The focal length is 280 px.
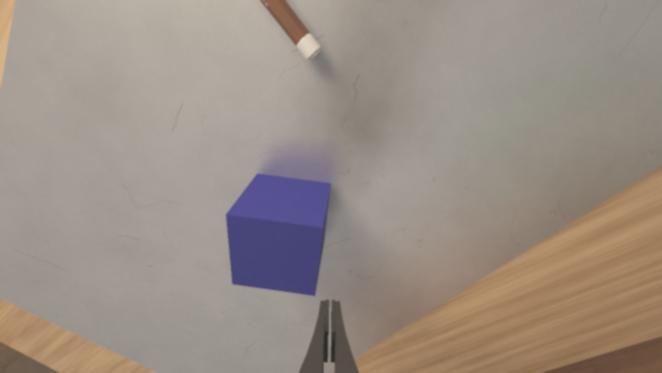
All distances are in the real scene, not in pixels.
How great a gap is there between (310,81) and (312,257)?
0.306ft

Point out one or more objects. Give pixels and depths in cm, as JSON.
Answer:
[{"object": "block", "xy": [278, 233], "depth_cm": 13.8}]

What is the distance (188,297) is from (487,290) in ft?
0.799

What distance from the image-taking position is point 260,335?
0.835 feet

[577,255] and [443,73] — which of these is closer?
[443,73]

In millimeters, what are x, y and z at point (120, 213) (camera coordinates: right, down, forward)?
(-154, 20, 202)

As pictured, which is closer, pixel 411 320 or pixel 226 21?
pixel 226 21

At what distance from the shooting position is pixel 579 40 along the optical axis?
13.0 cm

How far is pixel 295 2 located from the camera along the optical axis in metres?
0.133

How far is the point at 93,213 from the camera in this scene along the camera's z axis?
8.06 inches

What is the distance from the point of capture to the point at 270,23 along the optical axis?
0.138 meters

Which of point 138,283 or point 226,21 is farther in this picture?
point 138,283

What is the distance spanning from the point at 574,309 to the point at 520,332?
42 mm

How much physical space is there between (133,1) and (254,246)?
0.449 feet

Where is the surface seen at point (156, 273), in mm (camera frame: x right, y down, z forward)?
(-144, 71, 228)

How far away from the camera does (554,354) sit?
235 mm

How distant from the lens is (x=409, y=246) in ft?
0.635

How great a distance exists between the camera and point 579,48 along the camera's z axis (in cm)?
13.2
